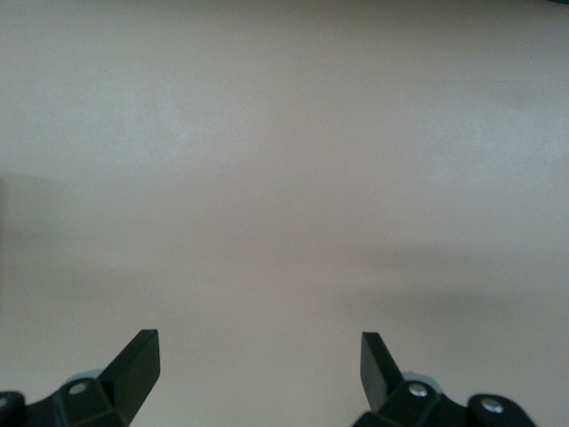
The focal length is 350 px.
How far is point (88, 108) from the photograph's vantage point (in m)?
0.544

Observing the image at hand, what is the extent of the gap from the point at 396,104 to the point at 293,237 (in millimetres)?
264

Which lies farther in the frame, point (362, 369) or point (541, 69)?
point (541, 69)

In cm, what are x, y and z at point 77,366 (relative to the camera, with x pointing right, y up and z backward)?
(-36.0, -26.1, -58.7)

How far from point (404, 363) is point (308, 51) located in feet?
1.737

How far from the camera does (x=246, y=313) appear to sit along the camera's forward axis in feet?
1.879

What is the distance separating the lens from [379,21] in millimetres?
521

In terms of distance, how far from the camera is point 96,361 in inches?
23.07

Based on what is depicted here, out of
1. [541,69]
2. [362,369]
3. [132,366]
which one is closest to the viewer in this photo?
[132,366]

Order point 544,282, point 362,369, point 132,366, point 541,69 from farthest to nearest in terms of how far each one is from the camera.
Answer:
1. point 544,282
2. point 541,69
3. point 362,369
4. point 132,366

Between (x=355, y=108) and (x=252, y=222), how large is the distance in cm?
24.1

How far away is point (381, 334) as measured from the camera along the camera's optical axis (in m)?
0.570

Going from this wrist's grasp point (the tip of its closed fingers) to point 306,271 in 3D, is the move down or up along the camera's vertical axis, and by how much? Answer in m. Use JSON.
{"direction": "down", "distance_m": 0.033}

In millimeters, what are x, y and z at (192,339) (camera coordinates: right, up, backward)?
(-159, -210, -580)

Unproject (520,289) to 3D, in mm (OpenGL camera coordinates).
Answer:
(384, -123, -559)

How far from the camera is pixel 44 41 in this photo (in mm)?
534

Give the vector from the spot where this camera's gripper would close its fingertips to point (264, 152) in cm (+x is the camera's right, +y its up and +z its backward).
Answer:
(-2.4, 15.8, -38.1)

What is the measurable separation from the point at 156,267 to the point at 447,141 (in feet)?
1.674

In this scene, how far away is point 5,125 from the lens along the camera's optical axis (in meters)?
0.549

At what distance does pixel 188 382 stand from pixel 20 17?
64.4 cm

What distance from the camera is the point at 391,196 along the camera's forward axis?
54.8 centimetres

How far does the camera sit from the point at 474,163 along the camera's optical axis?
0.540 meters

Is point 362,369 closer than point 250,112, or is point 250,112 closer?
point 362,369

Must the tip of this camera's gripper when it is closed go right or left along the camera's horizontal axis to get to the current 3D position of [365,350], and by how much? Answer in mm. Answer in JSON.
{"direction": "right", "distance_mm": 43}

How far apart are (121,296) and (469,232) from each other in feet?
1.915

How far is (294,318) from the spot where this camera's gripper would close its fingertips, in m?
0.423
